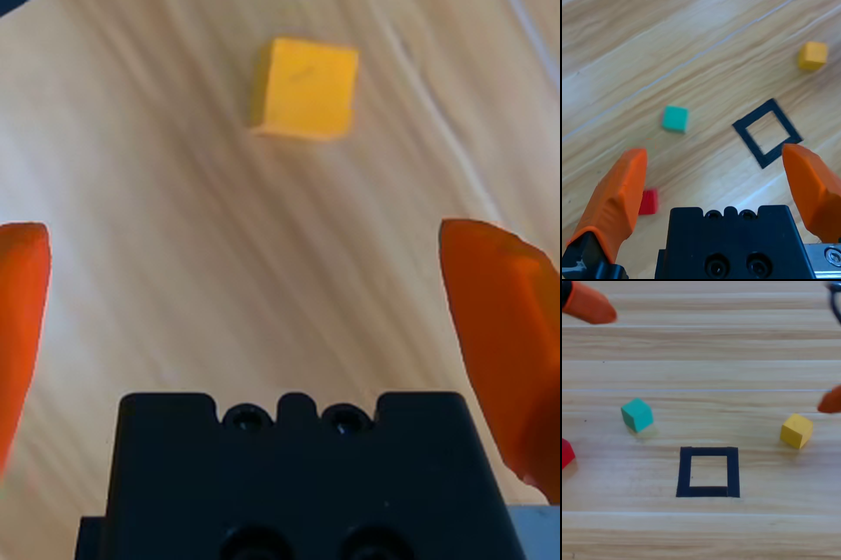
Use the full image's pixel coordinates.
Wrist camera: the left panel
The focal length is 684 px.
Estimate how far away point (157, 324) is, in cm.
34.1
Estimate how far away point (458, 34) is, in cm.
35.2
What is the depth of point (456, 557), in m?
0.067
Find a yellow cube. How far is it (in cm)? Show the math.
Location: (306, 87)
Endpoints: (297, 138), (309, 41)
Size in pixels = sqrt((309 - 297)**2 + (138 - 41)**2) = 98 px
Physical size ~ 4.3 cm
Depth = focal length * physical size / size in pixels = 684 * 4.3 / 98 = 30.0 cm
